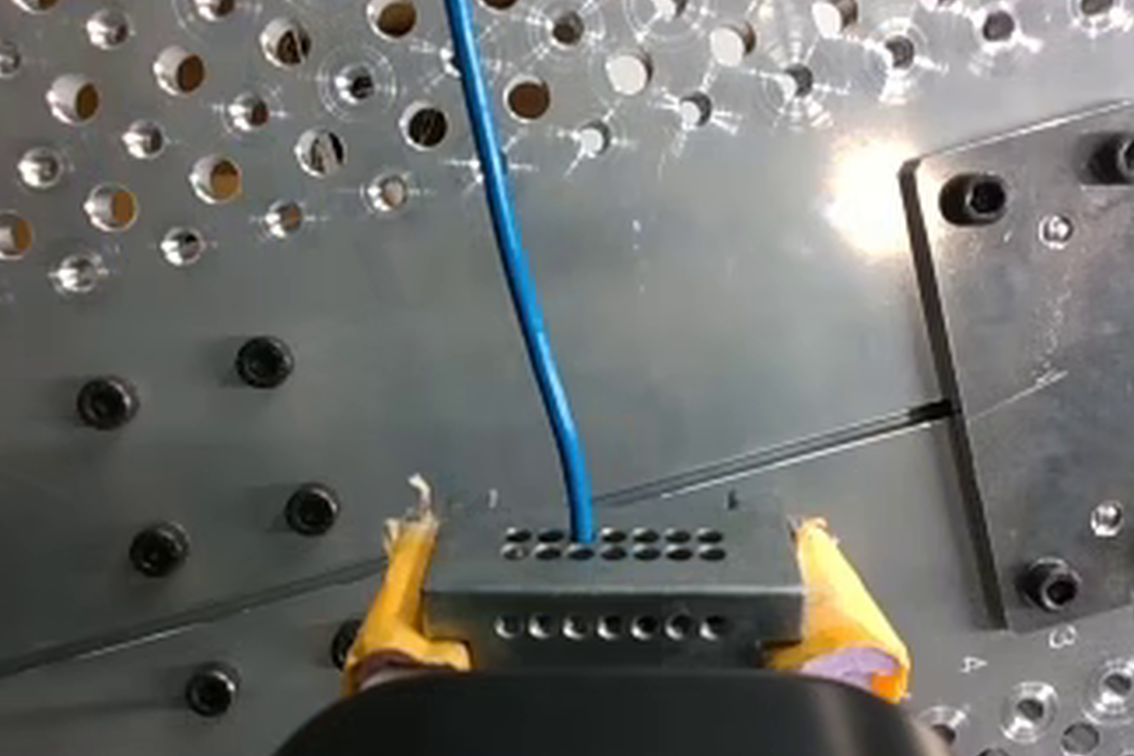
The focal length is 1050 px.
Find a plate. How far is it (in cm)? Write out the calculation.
Pixel: (1069, 351)
Endpoints: (1026, 125), (1116, 607)
Size in the image = sqrt((1116 - 1026)^2 + (607 - 125)^2) = 490 px
Physical size: about 10.0 cm
Distance = focal length * physical size / size in the image = 1050 * 10.0 / 490 = 21.4 cm
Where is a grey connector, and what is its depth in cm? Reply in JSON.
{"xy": [603, 568], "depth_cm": 11.5}
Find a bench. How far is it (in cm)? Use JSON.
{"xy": [880, 197], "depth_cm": 20.7}
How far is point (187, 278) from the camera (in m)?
0.20
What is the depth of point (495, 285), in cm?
20.4
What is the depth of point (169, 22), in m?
0.19
